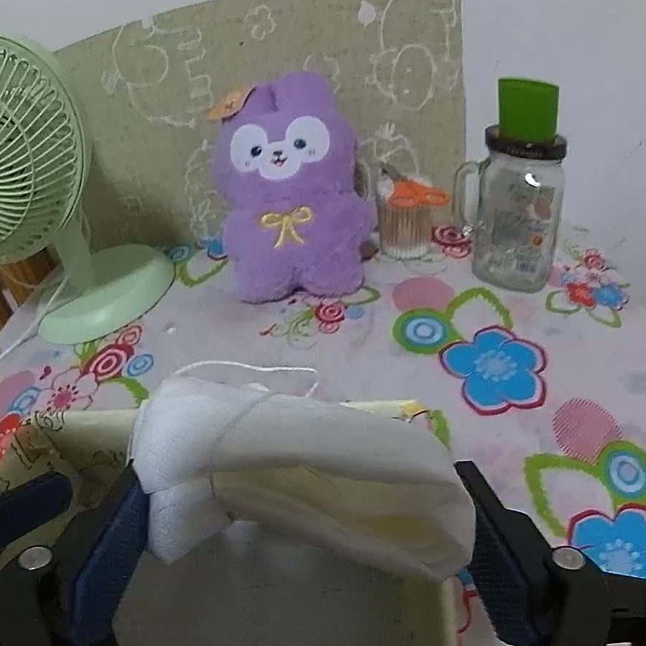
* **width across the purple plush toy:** 12 cm
